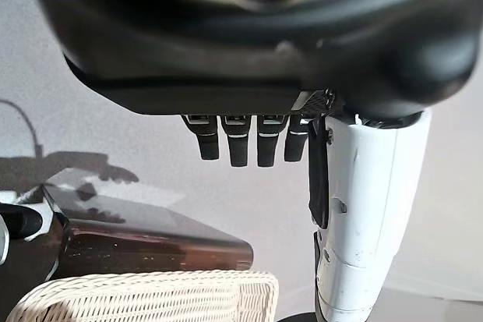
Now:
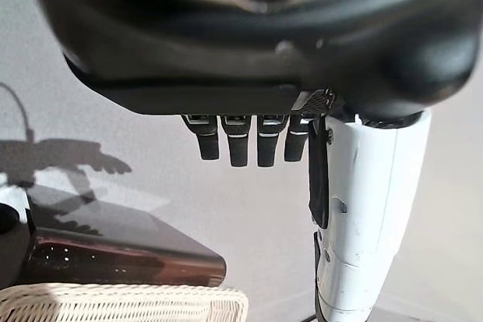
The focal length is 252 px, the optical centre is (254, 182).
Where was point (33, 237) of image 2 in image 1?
[68, 229]
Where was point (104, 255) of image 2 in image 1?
[137, 244]
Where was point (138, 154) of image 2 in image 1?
[151, 150]
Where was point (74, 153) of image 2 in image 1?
[89, 154]
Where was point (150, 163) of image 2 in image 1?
[163, 158]
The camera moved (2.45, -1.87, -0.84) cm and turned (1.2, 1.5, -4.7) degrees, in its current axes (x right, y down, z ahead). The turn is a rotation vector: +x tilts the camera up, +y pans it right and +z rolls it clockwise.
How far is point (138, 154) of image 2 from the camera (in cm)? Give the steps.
Same point in image 1: (151, 150)
Lens distortion: small
With the camera's turn undone = (151, 150) rotated by (-1.2, -1.5, 4.7) degrees = (146, 146)
Shift in x = 146 − 138 = 8 px, too small to triangulate
Estimated depth ≈ 66.5 cm
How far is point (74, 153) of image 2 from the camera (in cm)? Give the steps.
Same point in image 1: (89, 154)
Lens distortion: small
With the camera's turn undone = (89, 154) rotated by (-1.2, -1.5, 4.7) degrees = (83, 145)
Shift in x = 83 − 74 = 9 px, too small to triangulate
Estimated depth ≈ 57.0 cm
